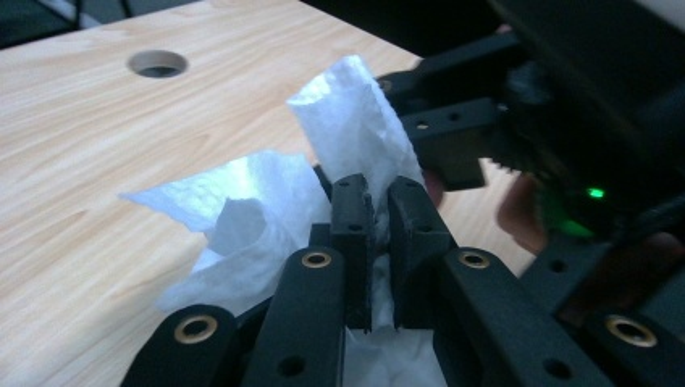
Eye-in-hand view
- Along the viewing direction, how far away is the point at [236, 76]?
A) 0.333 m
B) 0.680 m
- A)
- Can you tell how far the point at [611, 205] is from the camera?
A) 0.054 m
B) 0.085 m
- B)
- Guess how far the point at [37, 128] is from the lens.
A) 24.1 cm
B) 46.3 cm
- A)
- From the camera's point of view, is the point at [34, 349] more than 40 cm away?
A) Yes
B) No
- B)
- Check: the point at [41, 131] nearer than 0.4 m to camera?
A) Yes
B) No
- A)
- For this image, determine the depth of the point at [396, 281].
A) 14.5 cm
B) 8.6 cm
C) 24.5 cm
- B)
